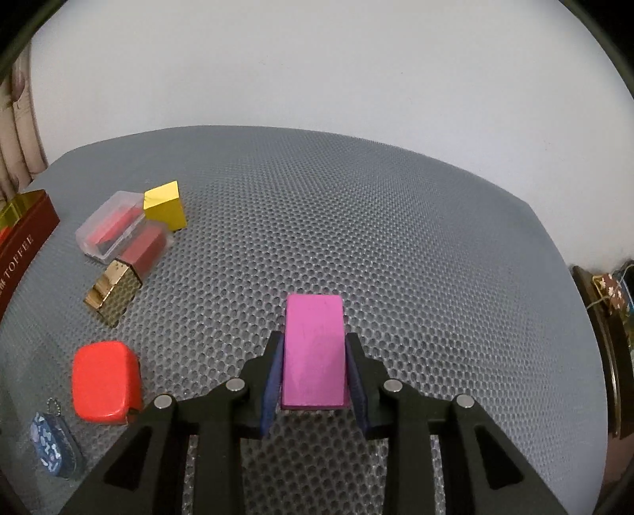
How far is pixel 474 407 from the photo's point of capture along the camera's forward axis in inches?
2.19

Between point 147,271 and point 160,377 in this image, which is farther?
point 147,271

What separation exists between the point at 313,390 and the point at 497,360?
0.146 meters

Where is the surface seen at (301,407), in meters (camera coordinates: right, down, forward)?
(-0.007, 0.059, 0.092)

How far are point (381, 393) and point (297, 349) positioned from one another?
1.81 inches

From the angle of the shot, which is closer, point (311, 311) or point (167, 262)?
point (311, 311)

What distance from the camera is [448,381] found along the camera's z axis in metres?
0.129

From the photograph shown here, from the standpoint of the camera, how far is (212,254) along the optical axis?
0.176m

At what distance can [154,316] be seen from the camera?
13.9cm

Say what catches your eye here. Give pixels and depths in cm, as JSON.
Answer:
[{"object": "pink block", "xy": [313, 350], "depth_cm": 10.6}]

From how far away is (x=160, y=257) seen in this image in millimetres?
169

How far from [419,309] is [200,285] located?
157 mm

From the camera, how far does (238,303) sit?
0.498ft

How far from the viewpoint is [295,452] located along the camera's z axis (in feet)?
0.330

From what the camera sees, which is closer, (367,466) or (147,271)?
(367,466)

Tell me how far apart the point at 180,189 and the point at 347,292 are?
0.700 feet

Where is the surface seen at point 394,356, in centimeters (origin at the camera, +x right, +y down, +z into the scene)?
(4.8, 5.5, 14.0)

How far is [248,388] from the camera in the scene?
70 millimetres
